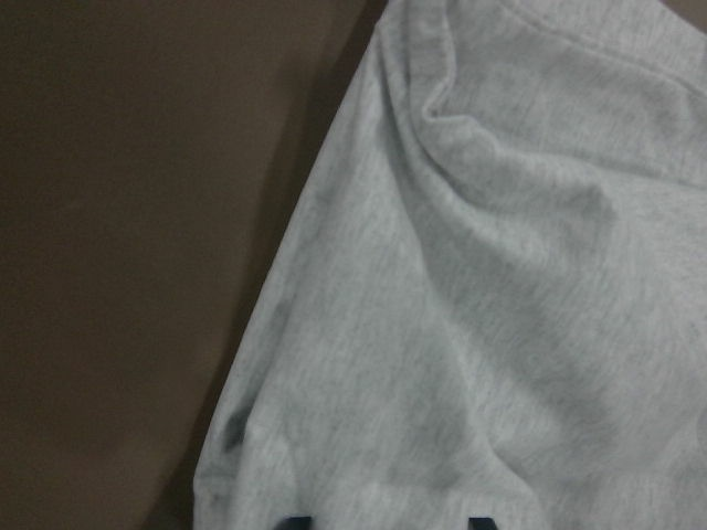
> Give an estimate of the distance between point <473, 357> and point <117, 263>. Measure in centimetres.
Straight line: 12.2 centimetres.
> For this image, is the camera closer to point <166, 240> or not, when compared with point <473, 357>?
yes
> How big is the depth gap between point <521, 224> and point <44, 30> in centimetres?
Something like 4.0 centimetres.
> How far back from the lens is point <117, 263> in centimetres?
Somewhere near 15.2 centimetres.
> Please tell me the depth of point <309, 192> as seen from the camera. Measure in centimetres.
Estimated at 16.6 centimetres.
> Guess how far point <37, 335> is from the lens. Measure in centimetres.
That's 14.6 centimetres.
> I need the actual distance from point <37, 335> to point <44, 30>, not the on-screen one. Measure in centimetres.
About 8.6 centimetres, straight-line.
